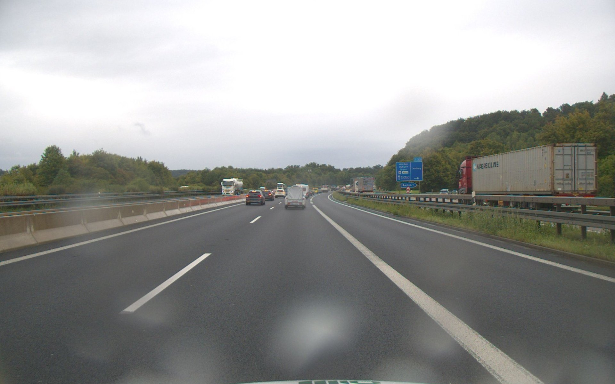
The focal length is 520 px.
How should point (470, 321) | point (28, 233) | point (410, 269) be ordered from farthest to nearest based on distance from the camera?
point (28, 233), point (410, 269), point (470, 321)

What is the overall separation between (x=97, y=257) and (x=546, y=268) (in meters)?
9.78

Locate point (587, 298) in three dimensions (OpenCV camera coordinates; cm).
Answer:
(402, 153, 754)

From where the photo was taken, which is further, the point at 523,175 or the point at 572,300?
the point at 523,175

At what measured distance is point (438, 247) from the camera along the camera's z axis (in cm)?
1434

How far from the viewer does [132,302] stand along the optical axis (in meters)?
7.06

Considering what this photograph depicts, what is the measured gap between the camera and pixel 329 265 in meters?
10.8

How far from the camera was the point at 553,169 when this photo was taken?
27.6m

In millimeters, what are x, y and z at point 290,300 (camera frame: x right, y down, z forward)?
(-313, 1486, 7230)

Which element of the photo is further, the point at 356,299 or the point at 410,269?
the point at 410,269

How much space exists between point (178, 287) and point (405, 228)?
15.0 m

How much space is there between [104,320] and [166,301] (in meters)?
1.09

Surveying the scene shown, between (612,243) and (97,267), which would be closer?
(97,267)

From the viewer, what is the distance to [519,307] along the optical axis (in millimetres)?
6883

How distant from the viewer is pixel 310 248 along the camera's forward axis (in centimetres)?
1379

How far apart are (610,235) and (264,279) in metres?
10.5

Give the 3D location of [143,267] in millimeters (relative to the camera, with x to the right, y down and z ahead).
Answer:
(-3329, 1485, 10218)

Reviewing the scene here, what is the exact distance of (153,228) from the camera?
20.2 m

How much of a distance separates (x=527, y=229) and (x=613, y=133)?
1327 inches

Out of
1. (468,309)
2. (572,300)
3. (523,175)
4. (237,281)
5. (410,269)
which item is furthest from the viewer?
(523,175)

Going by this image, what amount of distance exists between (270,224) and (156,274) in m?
14.3

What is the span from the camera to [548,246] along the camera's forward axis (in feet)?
46.3

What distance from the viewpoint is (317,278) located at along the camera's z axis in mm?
9038
